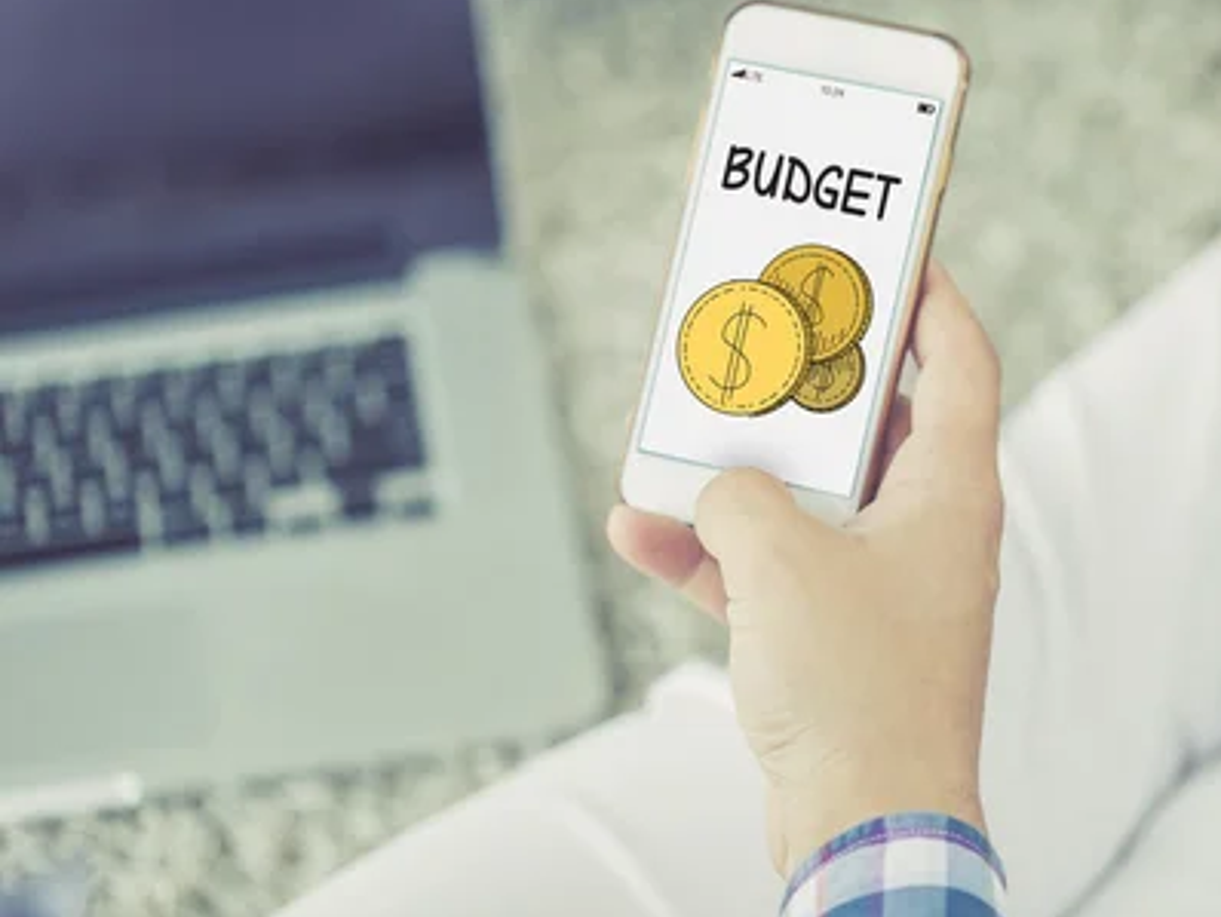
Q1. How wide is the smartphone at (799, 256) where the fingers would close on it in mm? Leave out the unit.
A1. 64

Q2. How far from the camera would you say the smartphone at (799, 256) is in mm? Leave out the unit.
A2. 771

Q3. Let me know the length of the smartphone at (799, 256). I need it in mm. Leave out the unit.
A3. 137

